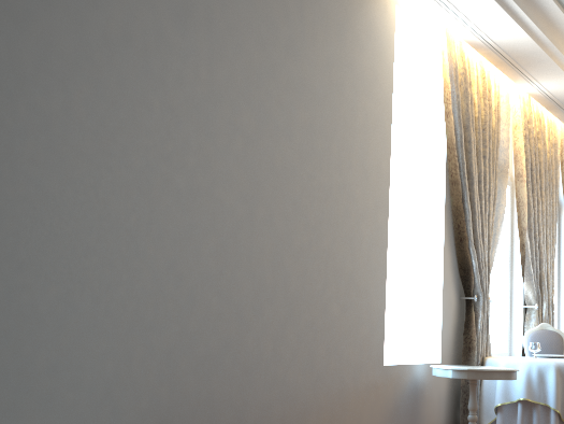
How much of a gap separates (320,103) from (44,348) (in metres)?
3.30

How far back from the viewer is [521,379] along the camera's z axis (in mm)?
9320

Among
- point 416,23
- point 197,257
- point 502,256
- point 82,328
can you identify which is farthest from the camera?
point 502,256

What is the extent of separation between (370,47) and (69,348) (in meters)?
4.24

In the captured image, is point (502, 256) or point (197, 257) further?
point (502, 256)

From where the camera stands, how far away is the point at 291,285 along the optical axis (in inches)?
276

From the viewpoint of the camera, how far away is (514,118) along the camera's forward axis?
1170cm

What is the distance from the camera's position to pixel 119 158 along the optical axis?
5.42 metres

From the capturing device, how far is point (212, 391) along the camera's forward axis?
615 cm

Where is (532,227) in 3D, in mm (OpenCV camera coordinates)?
(3168, 201, 11855)

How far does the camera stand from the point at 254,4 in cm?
664

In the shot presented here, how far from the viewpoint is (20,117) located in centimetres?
480

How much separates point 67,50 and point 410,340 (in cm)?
566

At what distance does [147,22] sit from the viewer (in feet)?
18.5

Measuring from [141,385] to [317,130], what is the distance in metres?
2.67

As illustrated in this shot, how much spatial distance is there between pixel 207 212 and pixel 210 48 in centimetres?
105

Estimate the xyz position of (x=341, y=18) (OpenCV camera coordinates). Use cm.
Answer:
(48, -159, 777)

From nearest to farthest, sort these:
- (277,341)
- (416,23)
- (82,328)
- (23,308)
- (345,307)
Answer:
(23,308)
(82,328)
(277,341)
(345,307)
(416,23)

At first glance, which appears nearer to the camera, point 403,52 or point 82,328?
point 82,328

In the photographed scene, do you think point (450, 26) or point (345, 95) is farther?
point (450, 26)

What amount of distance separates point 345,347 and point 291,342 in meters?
0.86

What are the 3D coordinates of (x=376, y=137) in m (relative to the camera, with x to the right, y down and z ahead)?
(0.83, -0.66, 8.32)

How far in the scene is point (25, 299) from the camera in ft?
15.8
